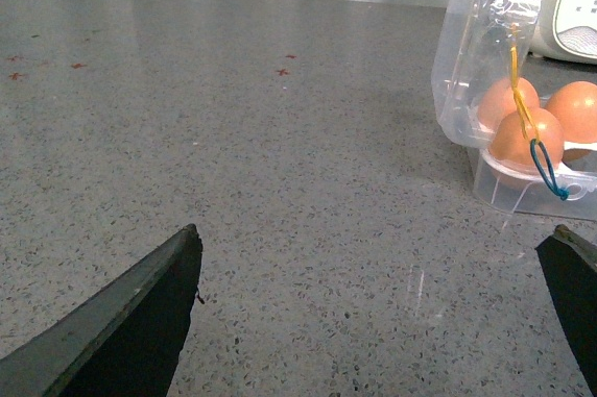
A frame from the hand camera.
### Give the straight-line distance between the egg at 497,104 and the tool tip. Roughly is fine.
8in

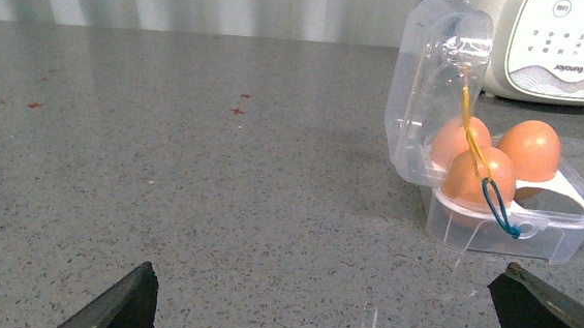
### Give the straight-line distance between the egg at 450,143 and the tool tip. Roughly is fine.
8in

